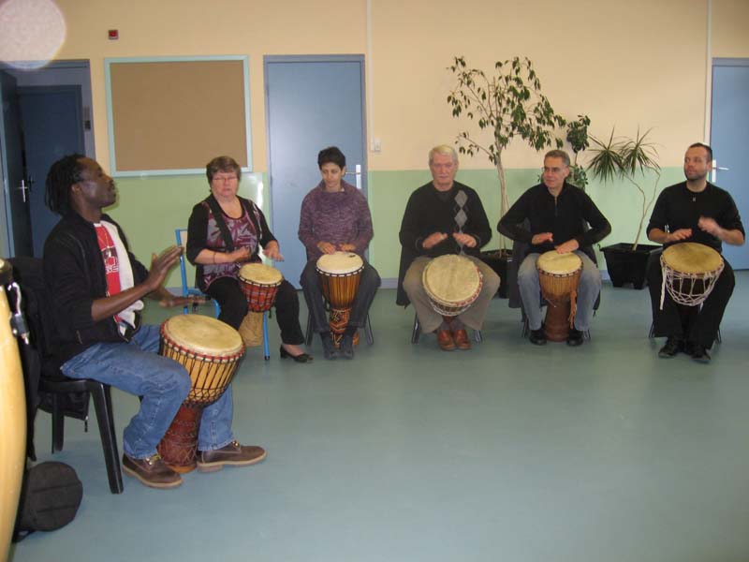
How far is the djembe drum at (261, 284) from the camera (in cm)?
393.4
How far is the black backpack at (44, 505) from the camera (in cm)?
225.5
